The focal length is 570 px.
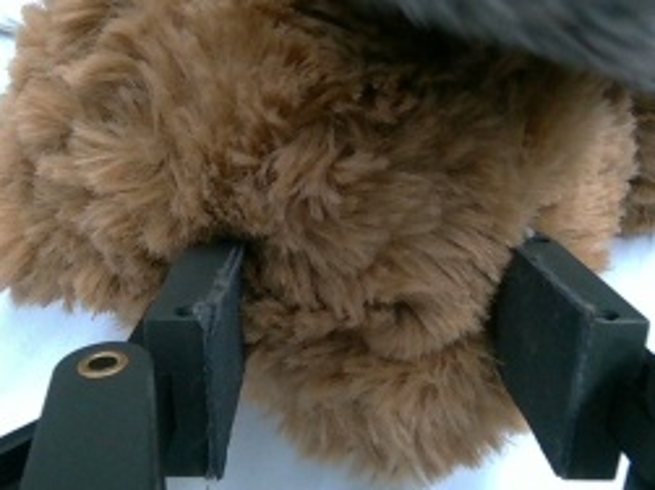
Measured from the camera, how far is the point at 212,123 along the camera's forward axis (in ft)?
0.28

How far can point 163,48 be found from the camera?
3.41 inches

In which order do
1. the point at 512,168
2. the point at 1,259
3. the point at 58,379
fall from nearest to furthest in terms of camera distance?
the point at 58,379 → the point at 512,168 → the point at 1,259

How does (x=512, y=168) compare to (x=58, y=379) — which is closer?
(x=58, y=379)

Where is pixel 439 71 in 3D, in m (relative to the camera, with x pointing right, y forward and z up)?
(0.016, 0.081, 0.025)

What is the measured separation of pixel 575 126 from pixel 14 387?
16.9 centimetres

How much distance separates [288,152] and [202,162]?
0.047 ft

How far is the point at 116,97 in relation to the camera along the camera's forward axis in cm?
9.2

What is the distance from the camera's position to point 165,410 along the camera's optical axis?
0.07 meters

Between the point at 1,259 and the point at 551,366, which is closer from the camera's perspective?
the point at 551,366

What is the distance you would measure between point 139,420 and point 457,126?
0.06 m

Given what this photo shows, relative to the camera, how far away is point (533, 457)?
163mm

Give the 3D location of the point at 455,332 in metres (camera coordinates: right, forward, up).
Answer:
(0.020, 0.090, -0.014)

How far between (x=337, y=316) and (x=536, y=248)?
33 millimetres

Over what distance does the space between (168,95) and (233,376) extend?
0.148ft

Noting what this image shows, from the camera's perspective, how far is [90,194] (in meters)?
0.10

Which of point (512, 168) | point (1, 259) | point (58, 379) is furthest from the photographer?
point (1, 259)

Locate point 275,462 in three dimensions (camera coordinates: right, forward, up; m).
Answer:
(-0.015, 0.159, -0.061)

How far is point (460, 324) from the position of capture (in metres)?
0.09

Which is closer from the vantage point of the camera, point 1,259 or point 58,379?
point 58,379

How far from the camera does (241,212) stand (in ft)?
0.29

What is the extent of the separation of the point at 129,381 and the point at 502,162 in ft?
0.20

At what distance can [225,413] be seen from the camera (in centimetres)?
8.3
